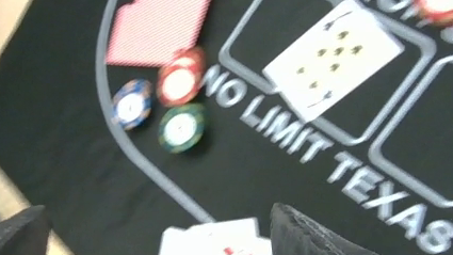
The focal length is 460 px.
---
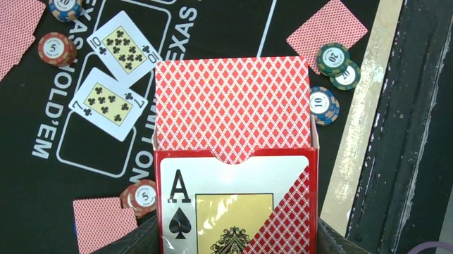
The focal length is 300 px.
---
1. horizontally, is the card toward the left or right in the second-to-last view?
right
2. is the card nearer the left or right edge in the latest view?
left
